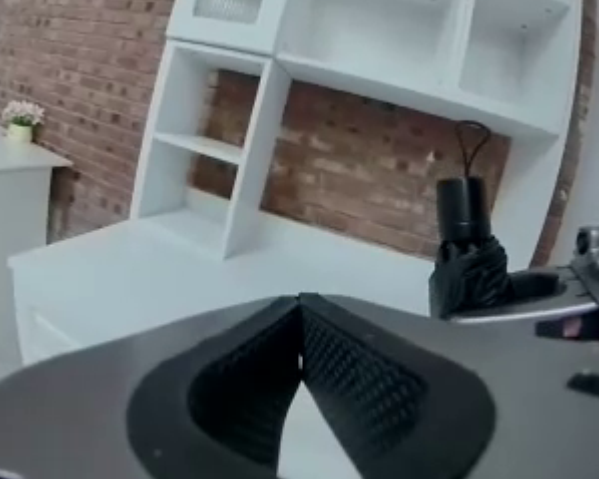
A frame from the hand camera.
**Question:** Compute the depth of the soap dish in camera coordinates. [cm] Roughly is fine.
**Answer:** This photo doesn't show any soap dish.

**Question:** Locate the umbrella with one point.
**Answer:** (465,259)

